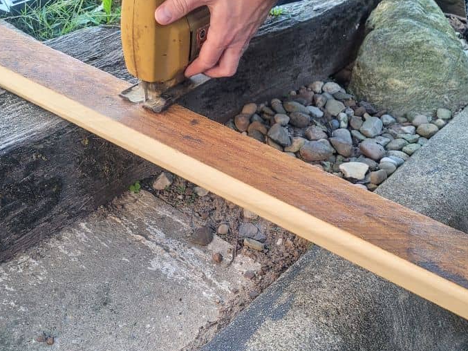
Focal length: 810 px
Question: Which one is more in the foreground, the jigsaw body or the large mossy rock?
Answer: The jigsaw body

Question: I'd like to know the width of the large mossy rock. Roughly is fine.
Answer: 8 inches

